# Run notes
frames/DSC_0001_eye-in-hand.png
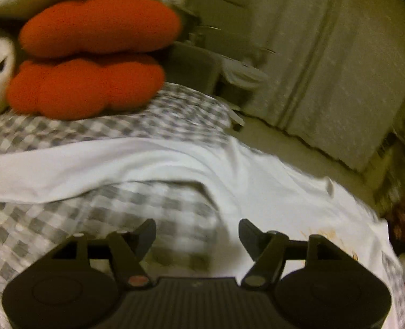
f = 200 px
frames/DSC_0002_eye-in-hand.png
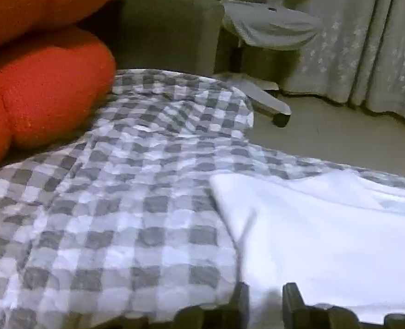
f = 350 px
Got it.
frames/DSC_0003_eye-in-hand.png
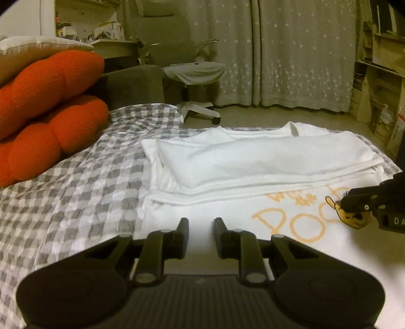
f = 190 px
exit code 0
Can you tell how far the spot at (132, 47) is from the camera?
1144 millimeters.
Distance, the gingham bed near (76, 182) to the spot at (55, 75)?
227 millimeters.
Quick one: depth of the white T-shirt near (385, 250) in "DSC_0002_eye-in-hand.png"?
212 millimeters.
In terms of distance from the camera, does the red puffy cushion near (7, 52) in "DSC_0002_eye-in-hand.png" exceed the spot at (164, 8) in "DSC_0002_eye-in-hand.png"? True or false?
False.
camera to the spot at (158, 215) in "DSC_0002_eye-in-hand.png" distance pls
227 millimeters.
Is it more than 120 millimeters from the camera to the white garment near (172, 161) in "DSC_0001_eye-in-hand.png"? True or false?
True.
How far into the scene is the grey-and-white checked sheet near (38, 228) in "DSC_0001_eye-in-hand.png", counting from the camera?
139 millimeters.
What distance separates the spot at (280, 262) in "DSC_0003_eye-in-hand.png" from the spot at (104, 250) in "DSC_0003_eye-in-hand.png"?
80 millimeters.
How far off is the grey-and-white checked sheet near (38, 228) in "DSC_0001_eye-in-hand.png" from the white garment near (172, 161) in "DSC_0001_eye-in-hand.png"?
162 millimeters.
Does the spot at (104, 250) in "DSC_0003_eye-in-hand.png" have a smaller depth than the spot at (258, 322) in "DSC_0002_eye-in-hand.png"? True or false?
True.
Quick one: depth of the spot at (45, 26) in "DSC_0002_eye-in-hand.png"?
322 millimeters.
